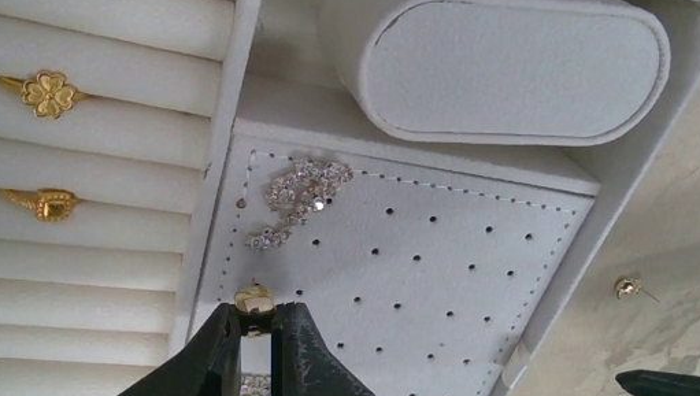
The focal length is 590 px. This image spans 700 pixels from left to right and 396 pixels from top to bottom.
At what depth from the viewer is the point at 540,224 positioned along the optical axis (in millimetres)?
160

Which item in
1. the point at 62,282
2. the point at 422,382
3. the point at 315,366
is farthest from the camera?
the point at 422,382

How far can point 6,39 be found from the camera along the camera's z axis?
0.379 ft

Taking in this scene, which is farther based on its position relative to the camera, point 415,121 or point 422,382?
point 422,382

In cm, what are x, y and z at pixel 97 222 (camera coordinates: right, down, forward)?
(-6.3, 0.6, 14.1)

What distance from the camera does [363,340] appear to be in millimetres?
169

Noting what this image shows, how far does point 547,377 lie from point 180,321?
238 mm

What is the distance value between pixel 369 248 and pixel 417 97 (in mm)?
45

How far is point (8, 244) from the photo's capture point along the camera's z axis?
5.44 inches

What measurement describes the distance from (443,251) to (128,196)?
0.082 m

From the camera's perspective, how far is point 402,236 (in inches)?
6.08

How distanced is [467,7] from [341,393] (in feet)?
0.254

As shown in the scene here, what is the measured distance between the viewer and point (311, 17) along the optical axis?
0.153 metres

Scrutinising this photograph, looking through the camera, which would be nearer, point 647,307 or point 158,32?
point 158,32

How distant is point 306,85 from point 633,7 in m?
0.076

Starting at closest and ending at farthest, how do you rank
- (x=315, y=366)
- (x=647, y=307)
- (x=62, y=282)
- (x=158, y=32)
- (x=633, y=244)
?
1. (x=315, y=366)
2. (x=158, y=32)
3. (x=62, y=282)
4. (x=633, y=244)
5. (x=647, y=307)

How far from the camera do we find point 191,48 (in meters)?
0.125

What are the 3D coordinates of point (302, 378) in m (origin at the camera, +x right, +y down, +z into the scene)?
(-0.008, 0.029, 0.093)

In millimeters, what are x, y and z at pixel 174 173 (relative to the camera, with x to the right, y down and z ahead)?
(-42, -6, 139)

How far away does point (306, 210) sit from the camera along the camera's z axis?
14.4 centimetres

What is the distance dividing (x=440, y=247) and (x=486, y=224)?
0.013 metres

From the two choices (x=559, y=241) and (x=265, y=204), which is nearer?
(x=265, y=204)

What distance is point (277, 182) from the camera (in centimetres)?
13.8
